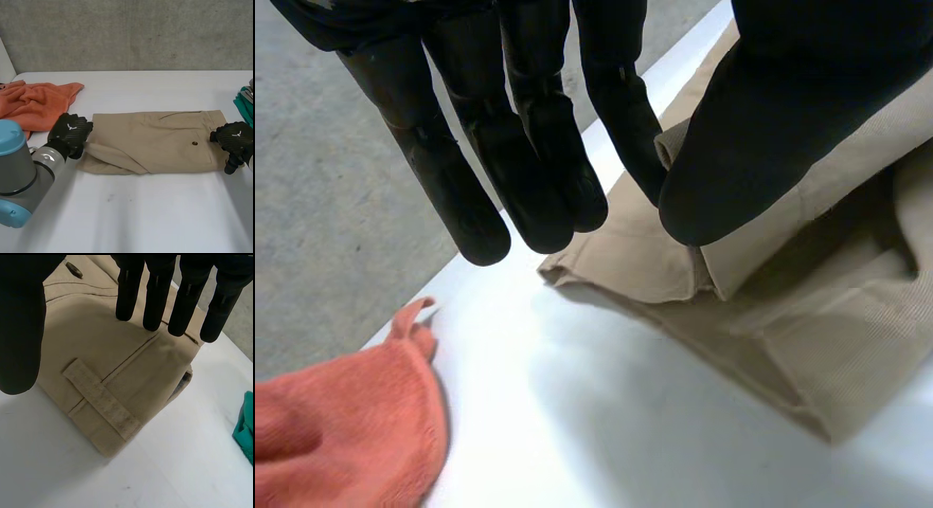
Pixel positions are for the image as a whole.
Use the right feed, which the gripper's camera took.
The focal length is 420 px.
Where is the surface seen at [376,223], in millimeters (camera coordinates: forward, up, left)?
(575, 47, 304)

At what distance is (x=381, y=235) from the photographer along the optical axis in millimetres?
579

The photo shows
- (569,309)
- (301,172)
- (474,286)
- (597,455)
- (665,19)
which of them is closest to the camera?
(597,455)

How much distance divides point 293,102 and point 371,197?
5.60 inches

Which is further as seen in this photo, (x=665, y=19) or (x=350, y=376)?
(x=665, y=19)

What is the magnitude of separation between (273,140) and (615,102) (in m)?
0.55

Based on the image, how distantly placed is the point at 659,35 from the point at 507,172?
770mm

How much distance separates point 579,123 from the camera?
0.71 meters

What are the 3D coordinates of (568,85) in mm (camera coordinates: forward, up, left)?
(695, 289, 45)

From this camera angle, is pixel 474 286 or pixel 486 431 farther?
pixel 474 286

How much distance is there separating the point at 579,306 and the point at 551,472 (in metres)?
0.11

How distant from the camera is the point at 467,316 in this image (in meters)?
0.39

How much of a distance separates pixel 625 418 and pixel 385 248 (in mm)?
508

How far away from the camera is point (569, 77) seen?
0.69 meters

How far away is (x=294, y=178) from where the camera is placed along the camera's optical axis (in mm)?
523

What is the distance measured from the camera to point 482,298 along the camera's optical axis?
39.9 cm

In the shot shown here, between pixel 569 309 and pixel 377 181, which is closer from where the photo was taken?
pixel 569 309

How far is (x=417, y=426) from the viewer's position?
10.13 inches

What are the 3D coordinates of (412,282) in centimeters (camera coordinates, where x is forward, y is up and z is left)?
(60.6, -3.6, 26.7)

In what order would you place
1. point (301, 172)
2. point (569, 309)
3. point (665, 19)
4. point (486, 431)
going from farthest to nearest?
point (665, 19)
point (301, 172)
point (569, 309)
point (486, 431)

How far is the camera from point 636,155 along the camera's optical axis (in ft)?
0.47

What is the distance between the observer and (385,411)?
28.6 centimetres

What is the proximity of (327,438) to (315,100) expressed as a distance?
1.455 feet
